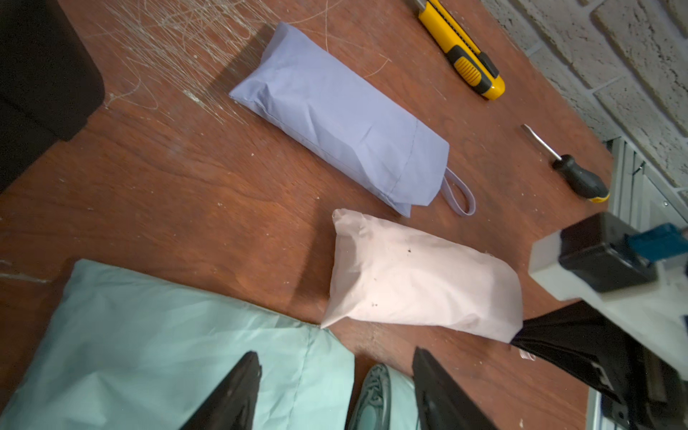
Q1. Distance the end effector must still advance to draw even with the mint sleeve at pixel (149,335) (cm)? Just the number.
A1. 2.9

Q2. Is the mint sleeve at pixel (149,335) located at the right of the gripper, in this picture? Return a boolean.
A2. False

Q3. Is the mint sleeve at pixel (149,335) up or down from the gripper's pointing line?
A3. down

